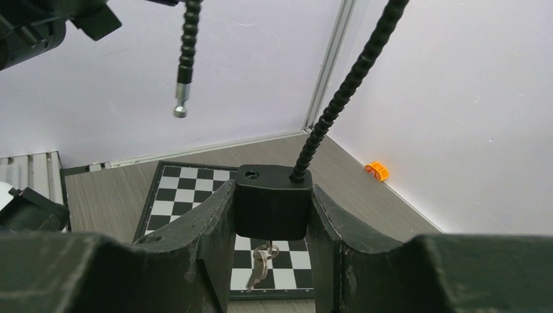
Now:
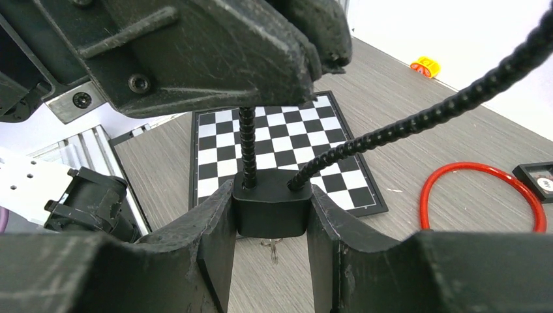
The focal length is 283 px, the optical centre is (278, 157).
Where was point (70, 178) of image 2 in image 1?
[10, 197]
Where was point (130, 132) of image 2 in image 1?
[87, 166]
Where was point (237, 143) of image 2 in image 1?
[195, 201]
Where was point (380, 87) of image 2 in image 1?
[337, 179]
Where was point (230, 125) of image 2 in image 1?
[193, 183]
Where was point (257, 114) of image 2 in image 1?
[222, 178]
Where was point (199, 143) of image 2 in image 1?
[158, 193]
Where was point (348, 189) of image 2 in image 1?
[294, 269]
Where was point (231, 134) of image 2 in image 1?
[192, 192]
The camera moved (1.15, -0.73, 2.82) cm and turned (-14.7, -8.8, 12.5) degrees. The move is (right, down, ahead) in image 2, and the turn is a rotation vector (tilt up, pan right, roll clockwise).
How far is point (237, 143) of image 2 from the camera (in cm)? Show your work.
Same point in image 1: (195, 201)
Lens distortion: small
Corrected for the turn = (195, 201) rotated by (14.7, 8.8, -12.5) degrees = (244, 140)
Shift in x = 244 - 237 = 7 px, too small to triangulate
Depth ≈ 54.9 cm
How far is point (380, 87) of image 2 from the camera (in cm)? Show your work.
Same point in image 1: (337, 179)
Lens distortion: small
Corrected for the turn = (337, 179) rotated by (14.7, 8.8, -12.5) degrees = (381, 86)
Shift in x = 381 - 380 = 1 px, too small to triangulate
Depth ≈ 67.5 cm
